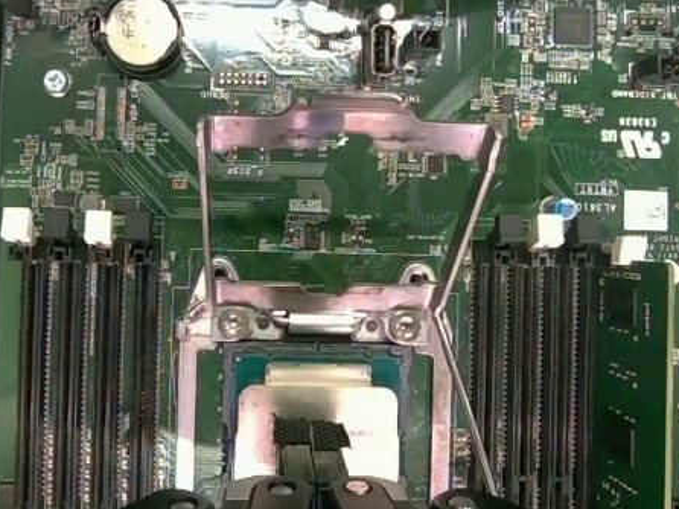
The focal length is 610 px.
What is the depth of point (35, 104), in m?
0.169
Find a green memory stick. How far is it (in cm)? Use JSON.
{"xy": [634, 406], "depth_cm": 14.9}
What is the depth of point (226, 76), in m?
0.171
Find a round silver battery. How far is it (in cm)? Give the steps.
Pixel: (137, 31)
Opposite edges: (105, 55), (179, 15)
Span in the image = sqrt((179 - 105)**2 + (55 - 15)**2) = 84 px
True span ~ 2.3 cm
Distance = focal length * true span / span in the image = 610 * 2.3 / 84 = 16.7 cm
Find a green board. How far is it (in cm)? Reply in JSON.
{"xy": [293, 25], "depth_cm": 17.2}
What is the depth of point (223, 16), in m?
0.171
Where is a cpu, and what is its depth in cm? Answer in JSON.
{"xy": [314, 400], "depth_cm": 16.1}
